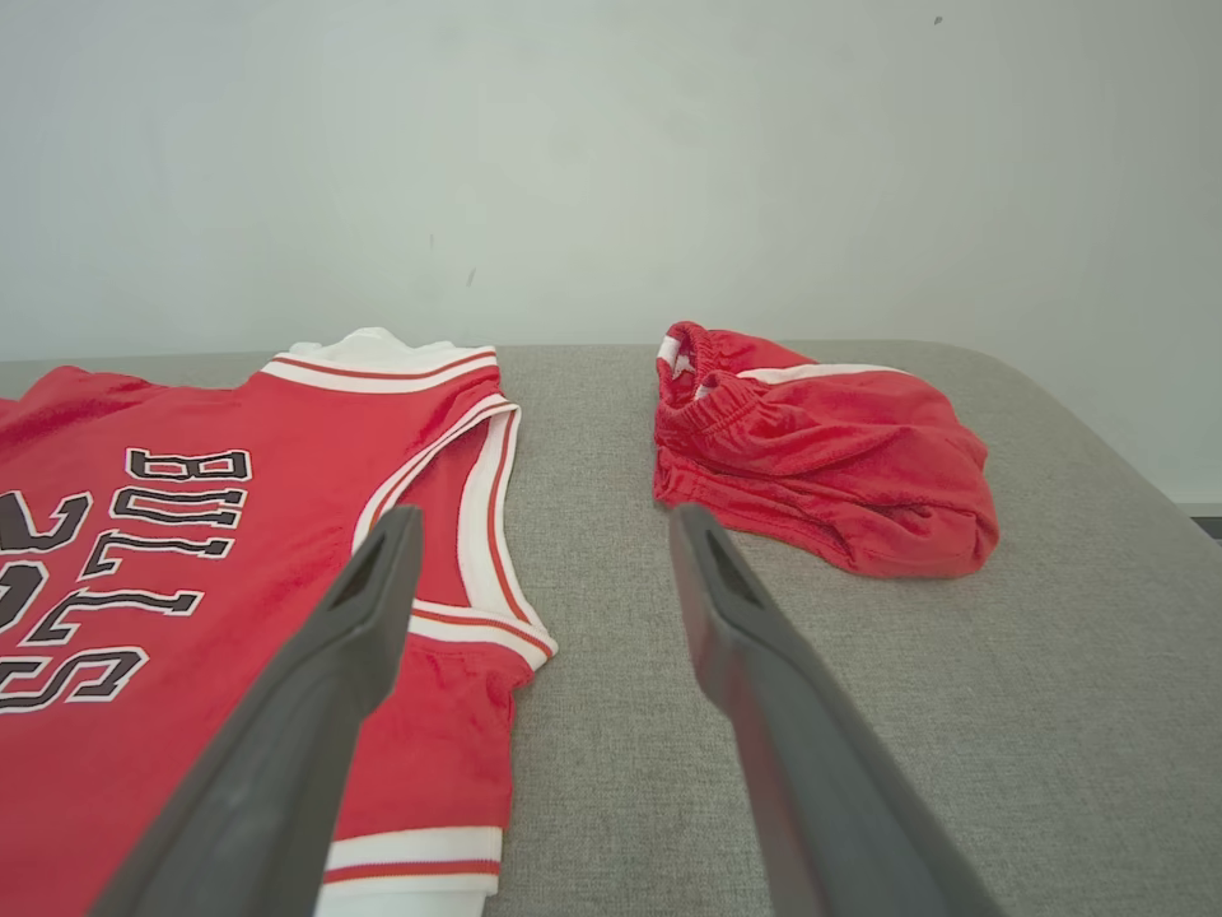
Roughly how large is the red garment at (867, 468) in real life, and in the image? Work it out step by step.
Physical size ≈ 15.0 cm
Edges: (656, 420), (991, 497)
Size in the image = √((991 - 656)² + (497 - 420)²) = 344 px
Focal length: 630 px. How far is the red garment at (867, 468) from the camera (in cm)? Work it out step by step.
Depth = focal length · physical size / size in the image = 630 · 15.0 / 344 = 27.5 cm
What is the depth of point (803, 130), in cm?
50.4
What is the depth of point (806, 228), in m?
0.549
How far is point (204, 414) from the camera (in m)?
0.354
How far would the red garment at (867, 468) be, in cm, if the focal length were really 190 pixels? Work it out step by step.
Depth = focal length · physical size / size in the image = 190 · 15.0 / 344 = 8.3 cm
